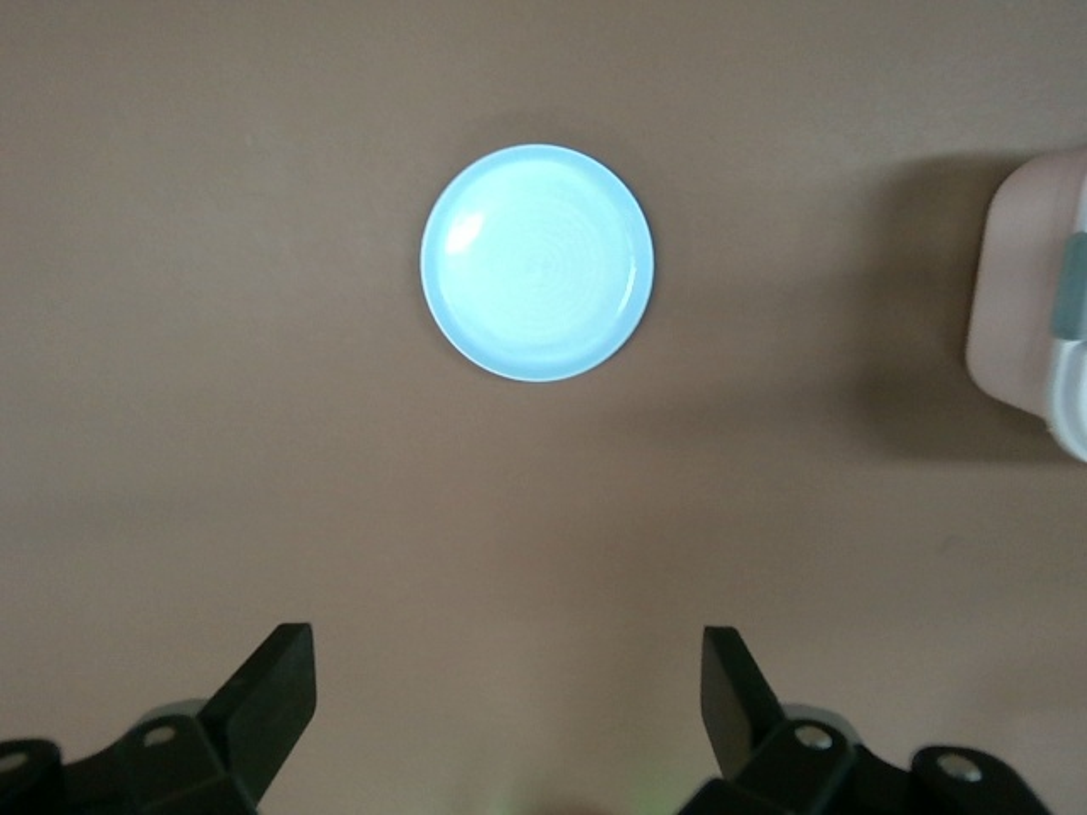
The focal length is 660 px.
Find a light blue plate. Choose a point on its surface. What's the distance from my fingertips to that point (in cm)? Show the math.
Where the fingertips would meet: at (507, 663), depth ≈ 16.4 cm
Light blue plate: at (537, 260), depth ≈ 53.7 cm
Forward = object depth - fingertip depth = 53.7 - 16.4 = 37.3 cm
Right of the fingertips ≈ 0.1 cm
Down from the fingertips ≈ -18.8 cm
Distance = √(forward² + right² + down²) = √(37.3² + 0.1² + (-18.8)²) = 41.8 cm
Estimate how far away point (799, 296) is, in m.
0.549
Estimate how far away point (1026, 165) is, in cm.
49.4
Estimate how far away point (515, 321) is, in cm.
54.8
